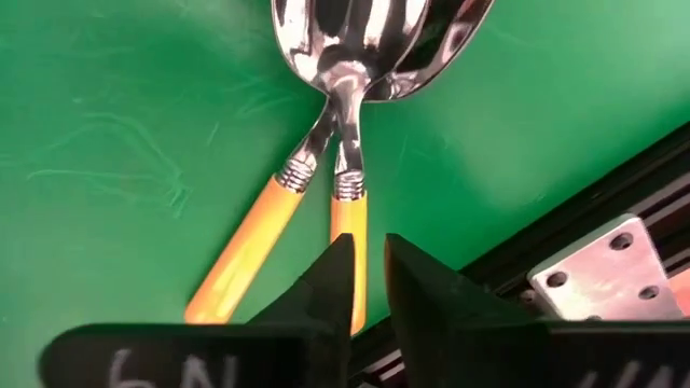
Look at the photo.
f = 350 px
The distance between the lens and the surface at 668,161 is 15.1 cm.
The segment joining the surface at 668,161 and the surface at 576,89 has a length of 6.1 cm.
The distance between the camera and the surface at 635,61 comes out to 13.0 cm.
